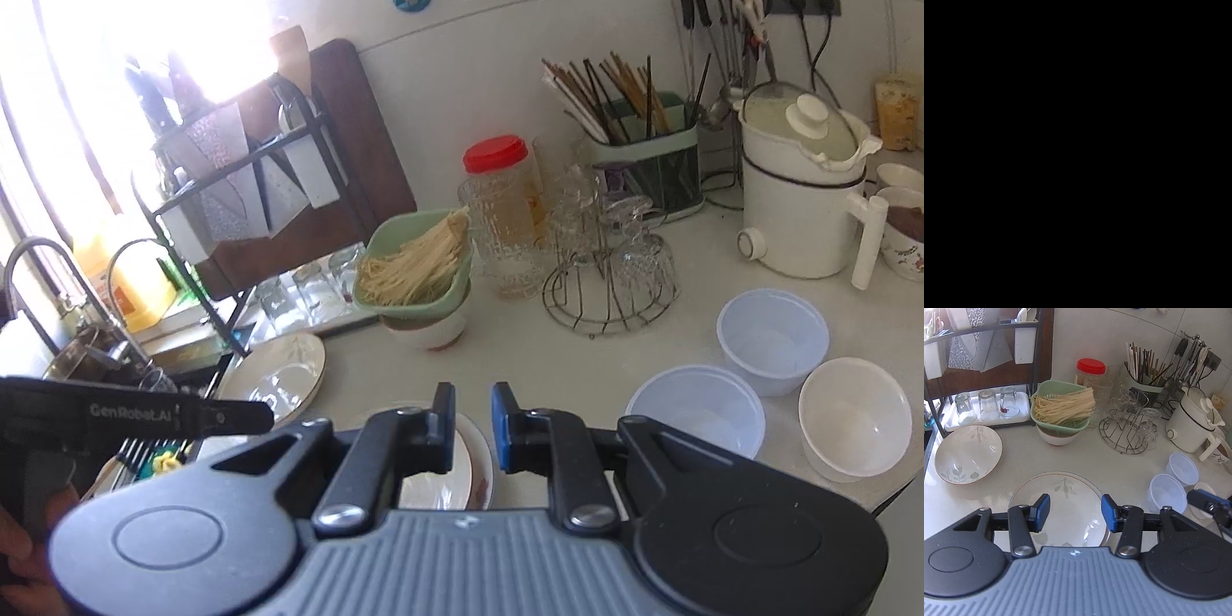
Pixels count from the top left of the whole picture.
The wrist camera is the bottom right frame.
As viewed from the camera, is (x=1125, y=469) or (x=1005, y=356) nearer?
(x=1005, y=356)

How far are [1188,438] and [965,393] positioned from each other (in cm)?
74.1

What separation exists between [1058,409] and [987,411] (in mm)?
252

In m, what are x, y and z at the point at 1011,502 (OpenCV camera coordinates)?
(-0.130, 0.080, 0.327)

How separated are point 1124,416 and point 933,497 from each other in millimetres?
576

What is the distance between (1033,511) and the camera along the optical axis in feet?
0.336

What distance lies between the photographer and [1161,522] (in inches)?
3.38

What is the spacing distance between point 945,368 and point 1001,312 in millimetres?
182

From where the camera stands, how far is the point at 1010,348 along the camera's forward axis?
338 mm

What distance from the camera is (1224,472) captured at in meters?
0.590

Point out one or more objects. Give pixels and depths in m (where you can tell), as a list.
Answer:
- wire glass rack [1128, 431]
- leaf-patterned plate [1067, 497]: 0.383 m
- matching large bowl [968, 454]: 0.399 m

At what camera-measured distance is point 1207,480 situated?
0.531 m

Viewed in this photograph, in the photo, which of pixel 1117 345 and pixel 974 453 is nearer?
pixel 974 453

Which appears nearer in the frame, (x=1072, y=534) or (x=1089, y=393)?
(x=1072, y=534)

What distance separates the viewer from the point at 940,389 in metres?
0.360

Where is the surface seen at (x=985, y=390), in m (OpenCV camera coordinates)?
(-0.266, -0.205, 0.434)

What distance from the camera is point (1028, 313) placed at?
0.265 meters

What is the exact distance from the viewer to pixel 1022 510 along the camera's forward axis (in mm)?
100
